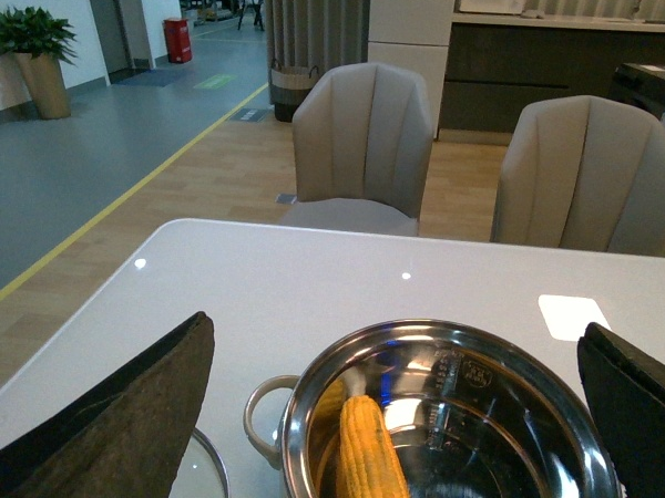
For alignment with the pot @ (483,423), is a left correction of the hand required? no
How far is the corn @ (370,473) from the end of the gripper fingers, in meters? My estimate: 0.257 m.
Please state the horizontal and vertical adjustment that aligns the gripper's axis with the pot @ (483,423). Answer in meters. Shift 0.113 m right and 0.285 m down.
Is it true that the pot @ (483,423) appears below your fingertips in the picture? Yes.
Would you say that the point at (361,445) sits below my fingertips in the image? Yes.
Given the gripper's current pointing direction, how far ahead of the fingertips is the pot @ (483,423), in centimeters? 19.2 cm in the pointing direction.
